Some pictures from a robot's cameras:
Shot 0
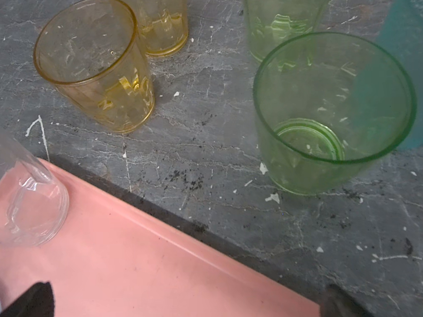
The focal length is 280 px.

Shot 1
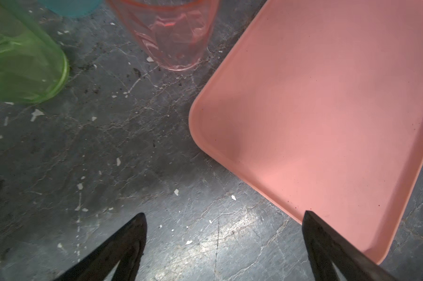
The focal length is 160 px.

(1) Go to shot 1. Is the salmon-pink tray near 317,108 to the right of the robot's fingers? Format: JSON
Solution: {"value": true}
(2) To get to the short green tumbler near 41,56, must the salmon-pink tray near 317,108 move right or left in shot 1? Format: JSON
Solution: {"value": "left"}
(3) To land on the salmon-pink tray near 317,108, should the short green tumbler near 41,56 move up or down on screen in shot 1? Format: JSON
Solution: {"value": "down"}
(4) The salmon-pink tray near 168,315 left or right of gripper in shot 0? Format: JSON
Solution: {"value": "left"}
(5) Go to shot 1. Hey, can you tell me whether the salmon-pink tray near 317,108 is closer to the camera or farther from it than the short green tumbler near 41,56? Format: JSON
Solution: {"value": "farther"}
